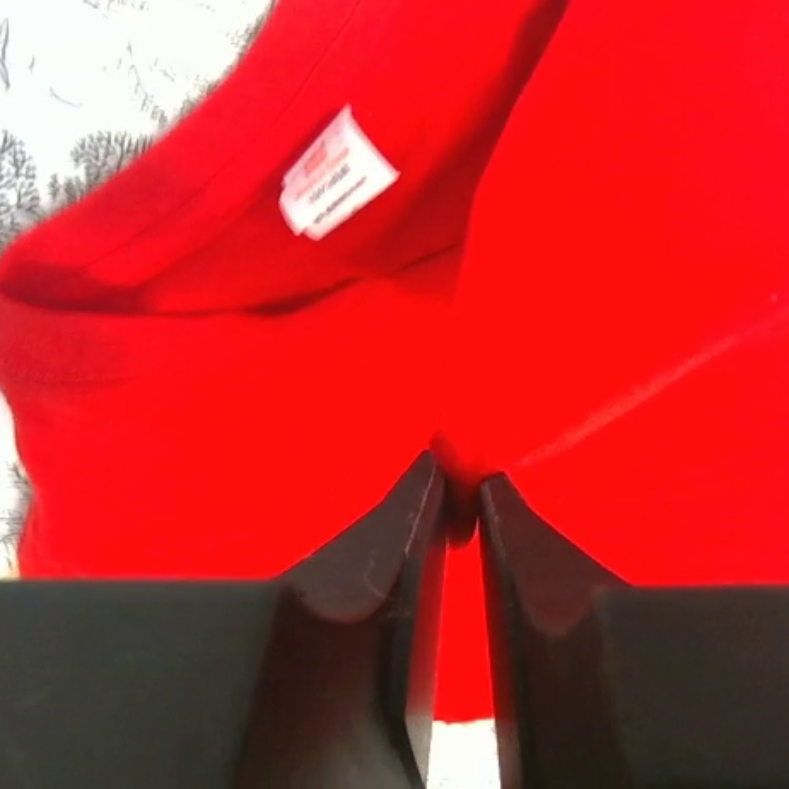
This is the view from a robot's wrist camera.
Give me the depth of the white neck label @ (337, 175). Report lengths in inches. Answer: Roughly 6.1 inches.
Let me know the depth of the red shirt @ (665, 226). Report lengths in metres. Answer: Roughly 0.217 metres.
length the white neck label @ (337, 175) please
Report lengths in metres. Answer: Roughly 0.027 metres.
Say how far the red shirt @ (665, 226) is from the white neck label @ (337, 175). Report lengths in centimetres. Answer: Roughly 11.4 centimetres.
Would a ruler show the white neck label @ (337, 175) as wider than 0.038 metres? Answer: No.
